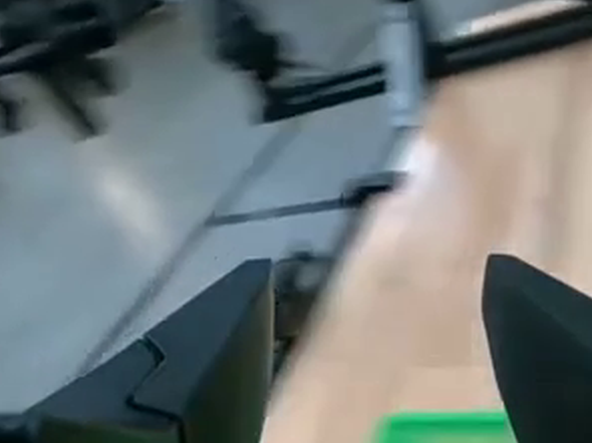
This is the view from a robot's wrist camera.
For point (418, 405) and point (442, 139), which is farther from the camera? Tell me briefly.
Between point (418, 405) and point (442, 139), the object deeper in the scene is point (442, 139).

What distance is point (442, 109) from the camera at? Tell me briefly.
The range from the camera to point (442, 109) is 70.9 cm.

Let me know the depth of point (436, 279). Tell me briefly.
The distance between the lens and point (436, 279) is 48.0 cm.

what is distance of point (63, 363) to the camera
Tell me briefly.
The z-distance from the camera to point (63, 363) is 229.3 cm.

What's nearer the camera in this picture, point (342, 267) or point (125, 357)? Tell me briefly.
Of point (342, 267) and point (125, 357), the shallower in depth is point (125, 357).

Distance from point (442, 109) to point (342, 267)? Tell me briefly.
The distance separating point (342, 267) and point (442, 109) is roughly 26.0 cm.

